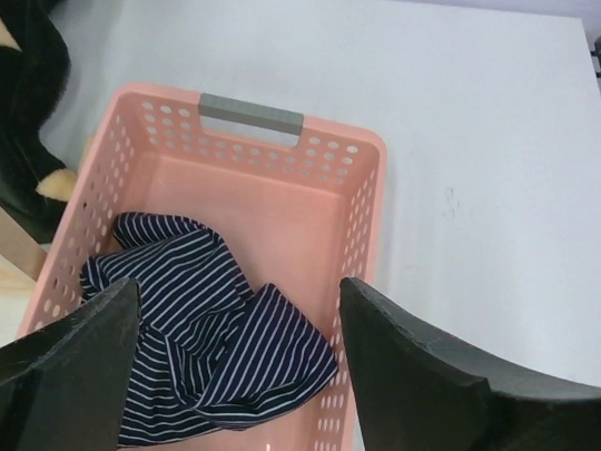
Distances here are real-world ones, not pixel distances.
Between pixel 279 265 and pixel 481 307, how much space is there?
0.171 metres

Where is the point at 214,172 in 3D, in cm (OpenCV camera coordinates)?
(-7.8, -4.8, 42.5)

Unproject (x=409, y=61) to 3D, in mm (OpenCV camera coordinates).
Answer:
(109, -168, 511)

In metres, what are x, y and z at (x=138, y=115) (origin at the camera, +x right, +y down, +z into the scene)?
(-0.129, -0.088, 0.372)

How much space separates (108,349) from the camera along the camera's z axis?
0.108m

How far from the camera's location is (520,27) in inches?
21.75

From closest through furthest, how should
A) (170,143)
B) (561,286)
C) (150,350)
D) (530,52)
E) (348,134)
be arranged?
1. (150,350)
2. (348,134)
3. (170,143)
4. (561,286)
5. (530,52)

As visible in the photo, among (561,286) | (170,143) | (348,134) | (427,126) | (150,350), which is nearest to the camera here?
(150,350)

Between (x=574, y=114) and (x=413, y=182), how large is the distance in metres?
0.194

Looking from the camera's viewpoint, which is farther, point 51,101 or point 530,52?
point 530,52

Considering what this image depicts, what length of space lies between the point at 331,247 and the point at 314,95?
0.525ft

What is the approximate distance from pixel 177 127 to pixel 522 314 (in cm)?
32.4

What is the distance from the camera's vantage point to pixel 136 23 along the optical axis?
0.479m

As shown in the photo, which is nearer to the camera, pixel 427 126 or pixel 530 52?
pixel 427 126

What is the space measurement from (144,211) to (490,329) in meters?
0.304

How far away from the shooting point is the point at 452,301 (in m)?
0.415

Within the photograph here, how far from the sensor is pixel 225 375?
12.17 inches

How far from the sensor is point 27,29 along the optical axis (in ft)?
1.170

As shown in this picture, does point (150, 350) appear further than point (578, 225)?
No

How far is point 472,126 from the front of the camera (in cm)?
49.0

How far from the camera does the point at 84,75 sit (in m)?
0.446

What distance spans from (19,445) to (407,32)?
54.0 cm

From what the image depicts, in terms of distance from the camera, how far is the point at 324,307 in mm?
392
